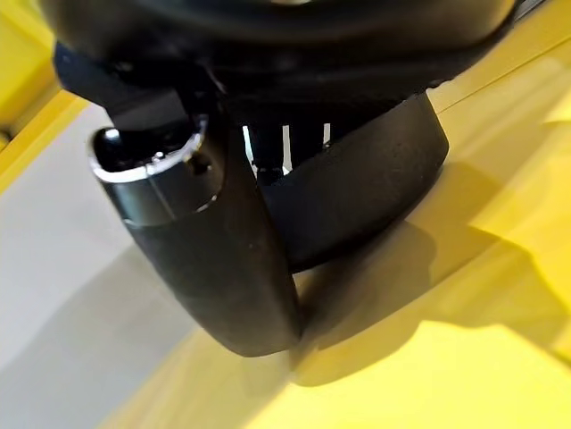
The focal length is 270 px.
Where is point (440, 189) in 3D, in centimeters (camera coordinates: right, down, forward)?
(6.0, -1.3, 10.5)

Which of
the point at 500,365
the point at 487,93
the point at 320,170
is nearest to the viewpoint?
the point at 500,365

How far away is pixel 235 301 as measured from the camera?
7.6 centimetres

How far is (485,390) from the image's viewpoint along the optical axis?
0.061 metres

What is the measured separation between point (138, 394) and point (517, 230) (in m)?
0.251

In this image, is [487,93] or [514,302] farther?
[487,93]

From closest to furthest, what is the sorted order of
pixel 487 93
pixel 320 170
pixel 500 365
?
pixel 500 365
pixel 320 170
pixel 487 93

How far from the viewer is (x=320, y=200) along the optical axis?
9.3cm

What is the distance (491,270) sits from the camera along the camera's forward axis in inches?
2.99

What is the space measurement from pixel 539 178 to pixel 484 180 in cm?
1.5

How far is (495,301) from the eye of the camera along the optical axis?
0.232 feet

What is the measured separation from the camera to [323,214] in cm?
9.4

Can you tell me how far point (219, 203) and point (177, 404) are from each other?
0.130 m

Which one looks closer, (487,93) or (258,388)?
(258,388)

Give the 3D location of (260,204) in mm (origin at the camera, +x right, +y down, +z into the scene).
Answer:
(-6, -5, 70)

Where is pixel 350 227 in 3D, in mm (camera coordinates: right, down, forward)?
(24, 1, 97)

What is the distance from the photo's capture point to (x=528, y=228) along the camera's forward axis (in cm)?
7.7

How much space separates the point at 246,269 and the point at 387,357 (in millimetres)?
49

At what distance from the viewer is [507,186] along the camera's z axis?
9.0cm

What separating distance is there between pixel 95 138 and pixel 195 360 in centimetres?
12.7

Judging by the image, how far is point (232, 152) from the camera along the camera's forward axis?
0.060m

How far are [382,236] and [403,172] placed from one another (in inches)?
1.02

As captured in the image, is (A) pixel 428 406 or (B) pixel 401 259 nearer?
(A) pixel 428 406
